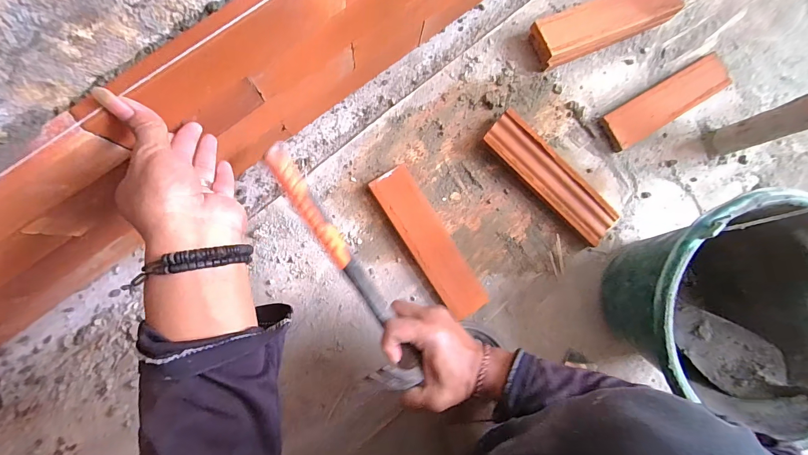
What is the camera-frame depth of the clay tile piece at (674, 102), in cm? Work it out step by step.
Edge pixels: (608, 136), (725, 66)
Physical size across the line of sight ≈ 20.8 cm
Apparent size = √((725 − 608)² + (136 − 66)²) = 136 px
Focal length ≈ 350 px
Depth = focal length × physical size / apparent size = 350 × 20.8 / 136 = 53.5 cm
